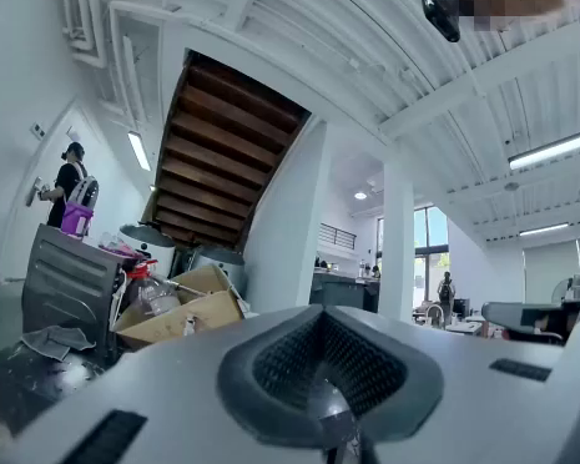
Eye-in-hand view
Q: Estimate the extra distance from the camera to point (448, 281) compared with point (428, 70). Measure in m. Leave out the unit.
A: 2.78
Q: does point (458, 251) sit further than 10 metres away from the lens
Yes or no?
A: No
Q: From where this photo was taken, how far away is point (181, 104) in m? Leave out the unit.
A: 1.50
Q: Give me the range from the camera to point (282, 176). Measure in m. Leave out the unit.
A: 2.27
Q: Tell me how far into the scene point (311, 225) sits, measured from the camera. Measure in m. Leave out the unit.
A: 1.31
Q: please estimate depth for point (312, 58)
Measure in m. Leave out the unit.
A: 1.18
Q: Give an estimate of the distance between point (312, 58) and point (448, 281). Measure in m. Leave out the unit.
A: 5.38
